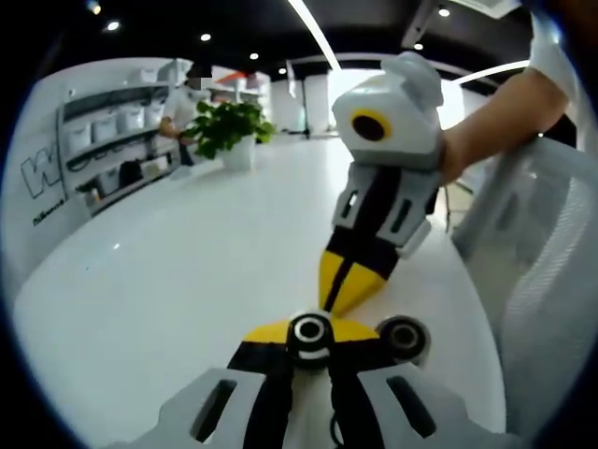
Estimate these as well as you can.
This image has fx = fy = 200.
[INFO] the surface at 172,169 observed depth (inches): 78
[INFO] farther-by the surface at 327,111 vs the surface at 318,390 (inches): 168
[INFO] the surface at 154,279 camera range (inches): 7
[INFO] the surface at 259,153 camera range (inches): 45
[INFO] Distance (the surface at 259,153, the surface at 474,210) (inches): 46
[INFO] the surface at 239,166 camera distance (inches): 28
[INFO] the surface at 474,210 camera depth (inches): 8
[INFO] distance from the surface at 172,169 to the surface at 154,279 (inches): 96
